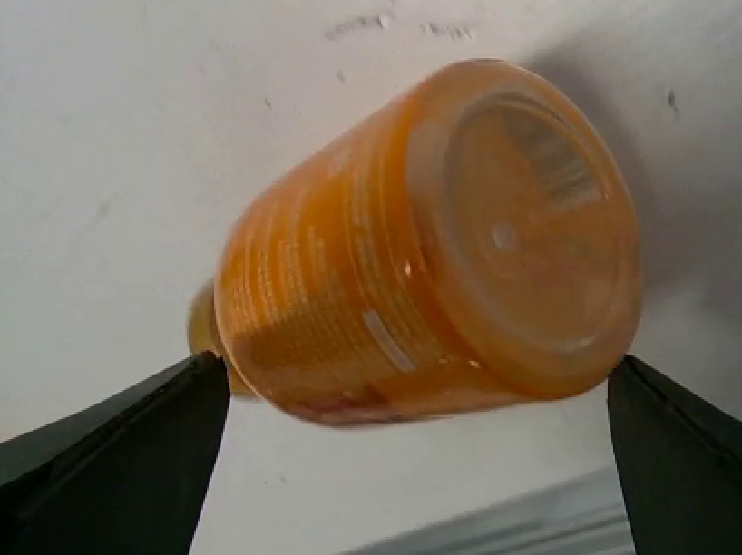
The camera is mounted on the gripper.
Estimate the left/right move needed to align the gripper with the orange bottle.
right 0.006m
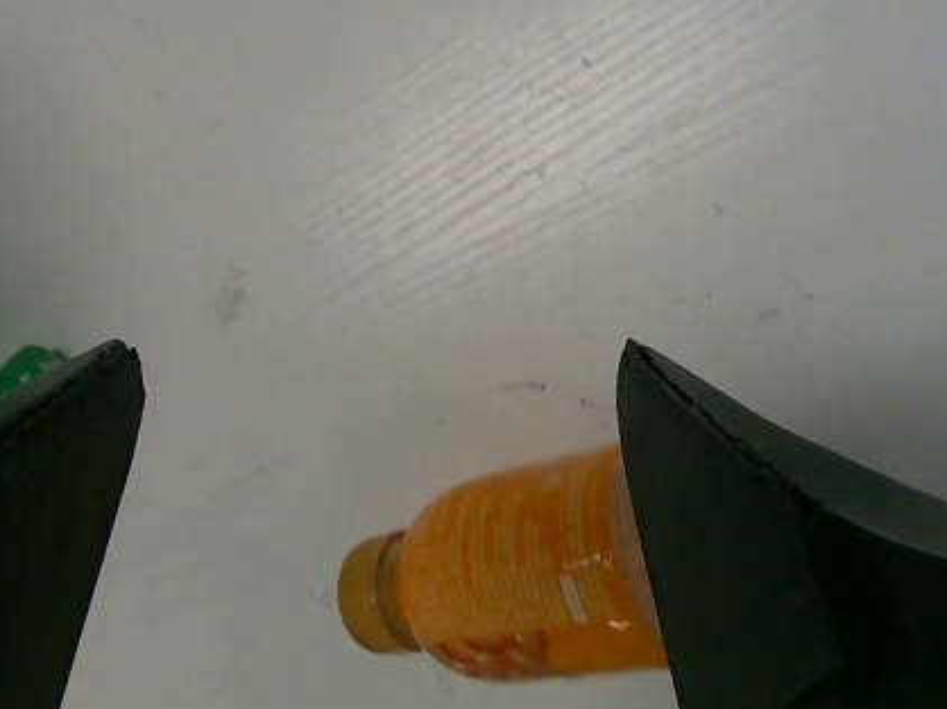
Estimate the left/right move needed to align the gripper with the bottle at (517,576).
right 0.035m
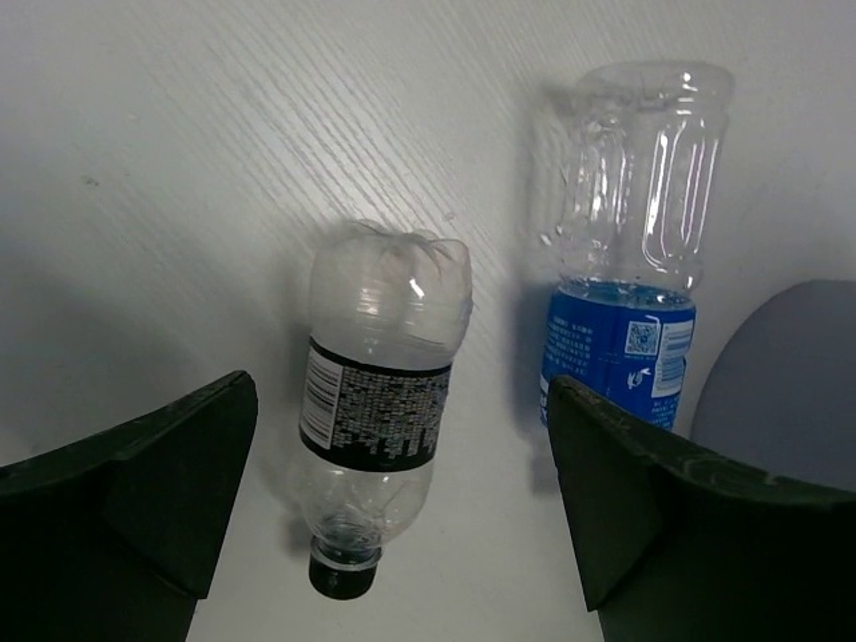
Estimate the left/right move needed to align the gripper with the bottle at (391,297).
left 0.005m
